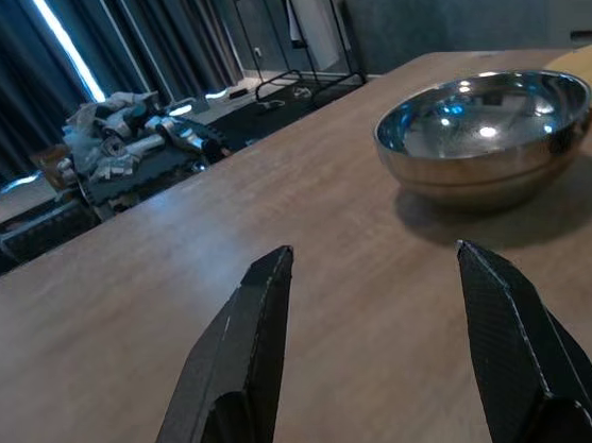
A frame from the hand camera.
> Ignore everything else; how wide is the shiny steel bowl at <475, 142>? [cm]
14.3 cm
